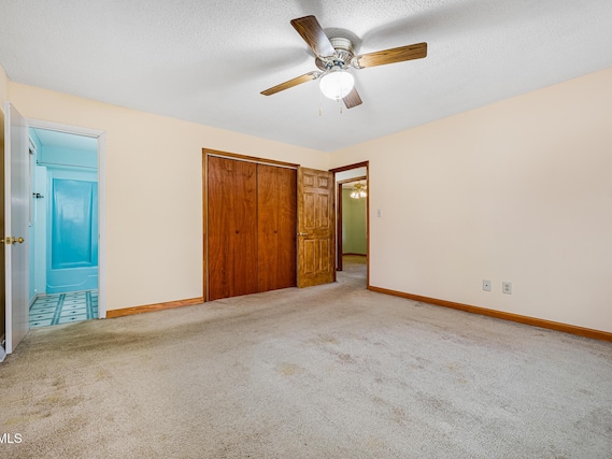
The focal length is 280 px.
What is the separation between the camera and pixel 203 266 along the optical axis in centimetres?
391

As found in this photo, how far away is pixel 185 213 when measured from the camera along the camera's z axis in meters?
3.76

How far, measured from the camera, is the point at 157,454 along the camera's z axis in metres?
1.26

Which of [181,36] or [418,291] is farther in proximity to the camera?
[418,291]

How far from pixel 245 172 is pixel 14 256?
2.73m

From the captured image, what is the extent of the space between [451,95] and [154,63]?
2.90 metres

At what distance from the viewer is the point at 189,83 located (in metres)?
2.76

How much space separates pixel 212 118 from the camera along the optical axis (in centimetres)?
368

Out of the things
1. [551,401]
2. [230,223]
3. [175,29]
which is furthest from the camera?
[230,223]

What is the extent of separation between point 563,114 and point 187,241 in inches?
174

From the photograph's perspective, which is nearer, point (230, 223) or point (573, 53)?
point (573, 53)

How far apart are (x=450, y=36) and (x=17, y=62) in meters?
3.54

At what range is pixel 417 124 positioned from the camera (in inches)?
152

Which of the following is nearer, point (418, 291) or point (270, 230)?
point (418, 291)

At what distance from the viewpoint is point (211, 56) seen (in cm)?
232

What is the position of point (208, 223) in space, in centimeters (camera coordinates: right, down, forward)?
(-138, -9, 399)

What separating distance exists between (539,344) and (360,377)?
1.73m

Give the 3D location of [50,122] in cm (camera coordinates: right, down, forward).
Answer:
(-264, -111, 293)

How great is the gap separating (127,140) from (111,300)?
1.87 meters

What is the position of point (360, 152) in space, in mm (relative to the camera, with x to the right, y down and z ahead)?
(937, -1321, 4772)

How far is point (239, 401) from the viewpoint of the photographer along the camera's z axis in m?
1.65

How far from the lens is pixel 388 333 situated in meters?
2.69

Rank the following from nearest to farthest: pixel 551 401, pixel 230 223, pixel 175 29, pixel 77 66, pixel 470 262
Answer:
pixel 551 401
pixel 175 29
pixel 77 66
pixel 470 262
pixel 230 223
